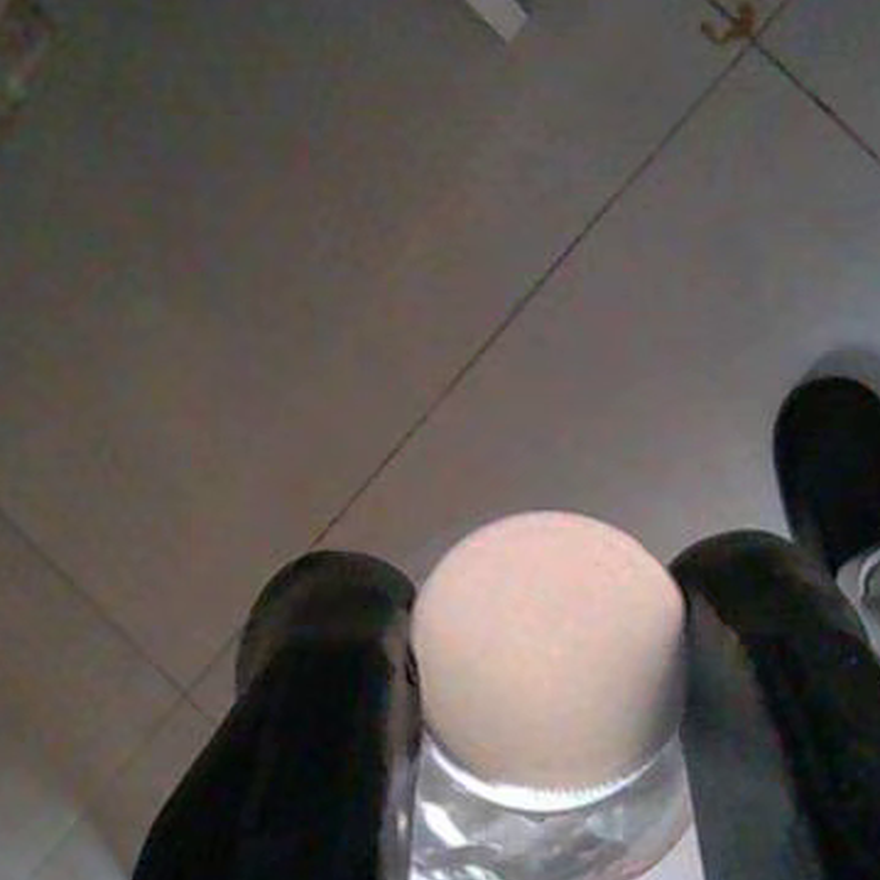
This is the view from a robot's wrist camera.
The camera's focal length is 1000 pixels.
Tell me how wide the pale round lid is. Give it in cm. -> 2.4cm
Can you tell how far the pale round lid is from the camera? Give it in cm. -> 8.9cm
